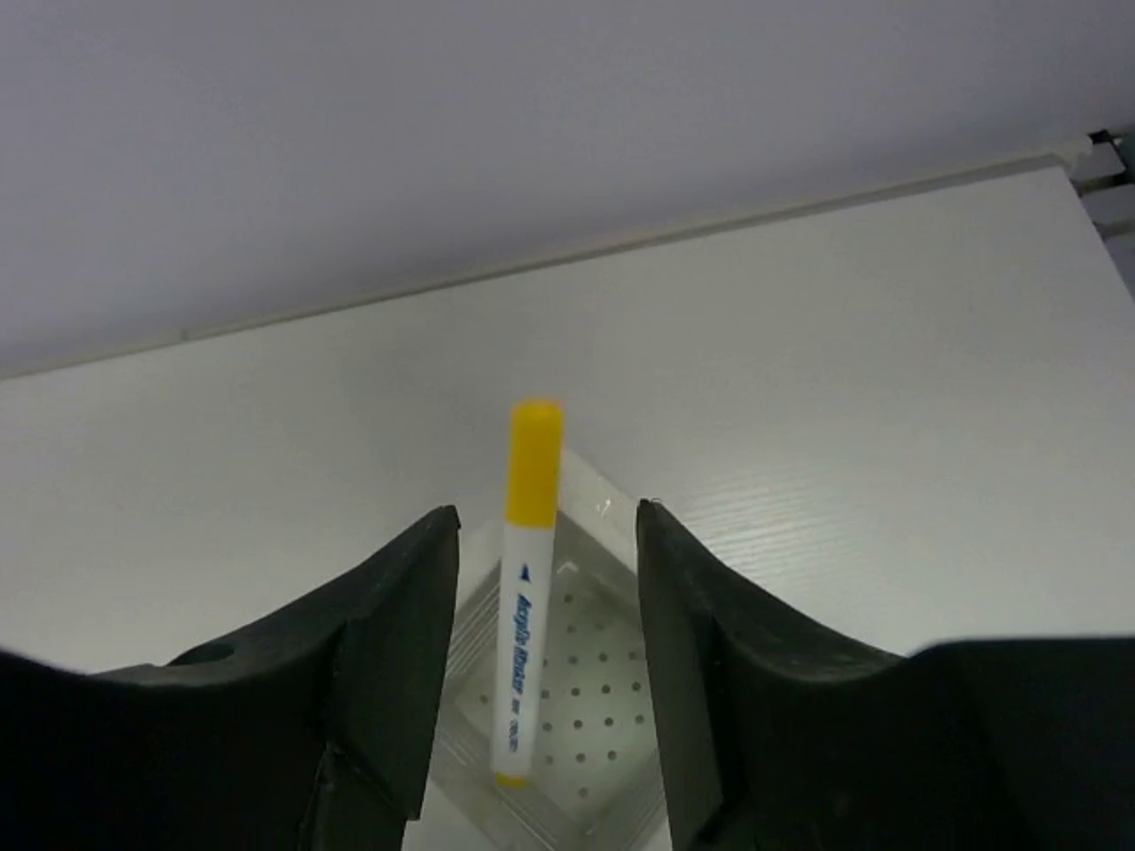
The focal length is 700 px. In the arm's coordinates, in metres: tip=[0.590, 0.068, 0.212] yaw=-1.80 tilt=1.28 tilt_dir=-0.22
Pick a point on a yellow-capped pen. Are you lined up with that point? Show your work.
Yellow-capped pen: at (524, 605)
Where the gripper would land if lowered vertically: (555, 546)
Gap right in the image ~ -0.010 m
Gap up in the image ~ -0.011 m
Image right, in the arm's axes = (cos(yaw), sin(yaw)) = (cos(-1.80), sin(-1.80)) = (-0.227, -0.974)
Image up, in the arm's axes = (-sin(yaw), cos(yaw)) = (0.974, -0.227)
Move = gap right * image right + gap up * image up = -0.010 * (-0.227, -0.974) + (-0.011) * (0.974, -0.227) = (-0.008, 0.012) m
Goal = tip + move = (0.590, 0.068) + (-0.008, 0.012) = (0.582, 0.080) m
Distance to move = sqrt((-0.008)**2 + 0.012**2) = 0.014 m
Lined up (within 0.02 m)? 0.014 < 0.02, so yes
